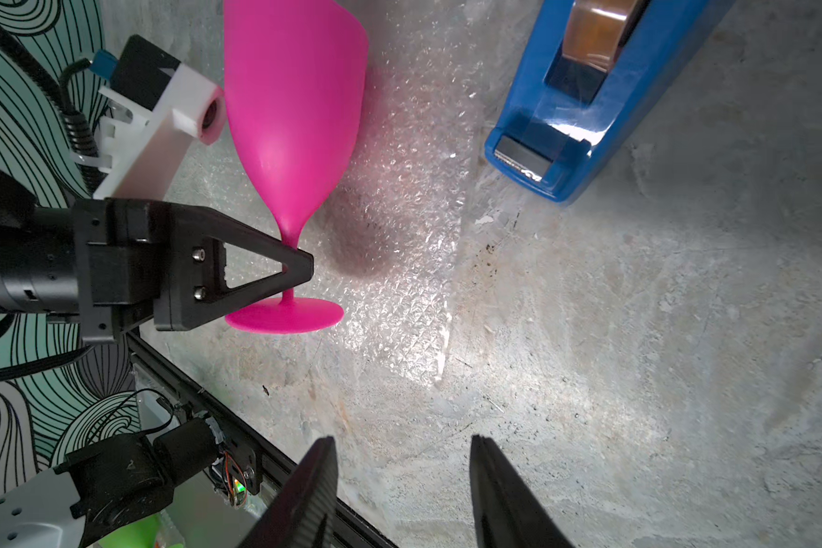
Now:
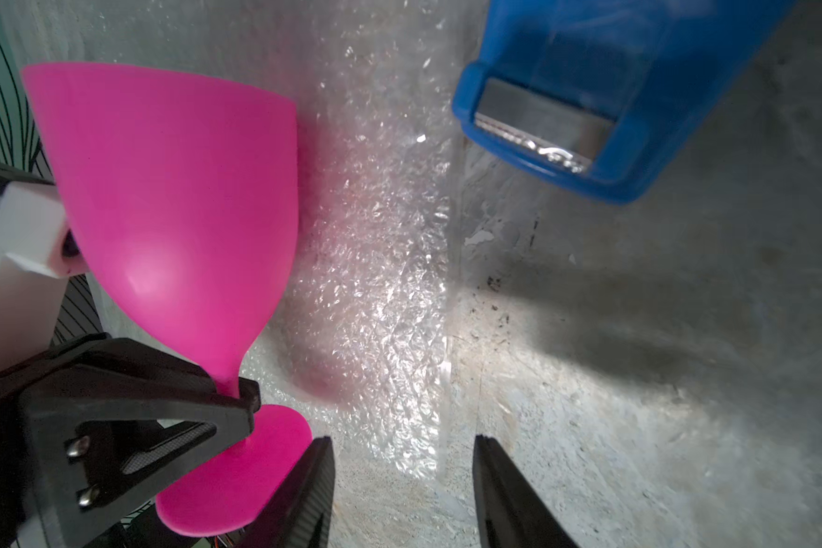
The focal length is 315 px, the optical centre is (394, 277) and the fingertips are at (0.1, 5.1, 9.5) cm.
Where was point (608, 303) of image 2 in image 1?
[552, 262]
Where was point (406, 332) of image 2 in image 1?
[427, 278]
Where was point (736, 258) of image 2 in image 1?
[613, 240]
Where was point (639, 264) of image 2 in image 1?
[569, 241]
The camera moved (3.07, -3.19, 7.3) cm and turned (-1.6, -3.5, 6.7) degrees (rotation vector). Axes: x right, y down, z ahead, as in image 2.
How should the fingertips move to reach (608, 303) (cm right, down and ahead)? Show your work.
Match in image 1: (552, 262)
Lens distortion: small
Without the rotation = (552, 262) rotated by (1.6, 3.5, -6.7) degrees = (574, 232)
Disparity in y = 232 - 303 = -71 px
Pixels from centre = 232 - 277 = -45 px
Depth = (focal length * move down - pixels from centre * move ahead) / disparity = (315 * (-3.19) - (-45) * 7.3) / (-71) = (-1004.85 - (-328.5)) / (-71) = -676.35 / (-71) = 9.5 cm
Right of the camera = (x - centre x) * depth / focal length = (608 - 394) * 9.5 / 315 = 6.5 cm
Down from the camera = (y - centre y) * depth / focal length = (303 - 277) * 9.5 / 315 = 0.8 cm
Offset = (right, down, depth) - fingertips = (6.5, 0.8, 9.5) - (0.1, 5.1, 9.5) = (6.4, -4.3, 0.0) cm
Between the fingers? no
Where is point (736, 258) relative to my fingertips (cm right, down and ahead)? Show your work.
Match in image 1: (613, 240)
Lens distortion: small
Without the rotation = (613, 240) rotated by (1.6, 3.5, -6.7) degrees = (637, 201)
Disparity in x = 637 - 736 = -99 px
Pixels from centre = 637 - 394 = 243 px
Depth = (focal length * move right - pixels from centre * move ahead) / disparity = (315 * 3.07 - 243 * 7.3) / (-99) = (967.05 - 1773.9) / (-99) = -806.85 / (-99) = 8.2 cm
Right of the camera = (x - centre x) * depth / focal length = (736 - 394) * 8.2 / 315 = 8.9 cm
Down from the camera = (y - centre y) * depth / focal length = (258 - 277) * 8.2 / 315 = -0.5 cm
Offset = (right, down, depth) - fingertips = (8.9, -0.5, 8.2) - (0.1, 5.1, 9.5) = (8.8, -5.6, -1.3) cm
Between the fingers? no
